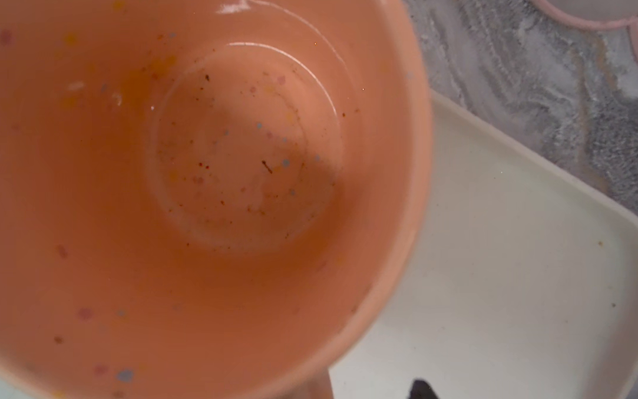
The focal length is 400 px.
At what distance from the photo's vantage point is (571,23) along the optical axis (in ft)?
0.507

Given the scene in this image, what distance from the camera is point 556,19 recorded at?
15.6 centimetres

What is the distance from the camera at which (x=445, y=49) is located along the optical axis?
157 millimetres

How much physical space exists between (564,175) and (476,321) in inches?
2.48

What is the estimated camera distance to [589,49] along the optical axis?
0.518 ft

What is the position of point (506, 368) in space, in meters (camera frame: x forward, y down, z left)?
(0.165, 0.064, -0.077)

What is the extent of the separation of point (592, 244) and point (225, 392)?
0.521 feet

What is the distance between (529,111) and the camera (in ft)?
0.524

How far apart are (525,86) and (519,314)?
0.283 feet

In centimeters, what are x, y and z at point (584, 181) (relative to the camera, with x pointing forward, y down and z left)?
(16.3, -0.7, -10.9)

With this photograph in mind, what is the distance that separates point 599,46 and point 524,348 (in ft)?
0.389

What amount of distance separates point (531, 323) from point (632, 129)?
0.279 ft

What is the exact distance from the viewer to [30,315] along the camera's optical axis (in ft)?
0.235

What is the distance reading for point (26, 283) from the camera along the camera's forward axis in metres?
0.075

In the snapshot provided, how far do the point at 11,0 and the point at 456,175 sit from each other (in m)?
0.143

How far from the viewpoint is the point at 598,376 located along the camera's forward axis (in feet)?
0.534

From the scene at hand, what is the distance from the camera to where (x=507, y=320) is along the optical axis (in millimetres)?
163

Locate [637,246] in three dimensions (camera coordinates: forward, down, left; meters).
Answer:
(0.154, 0.017, -0.123)
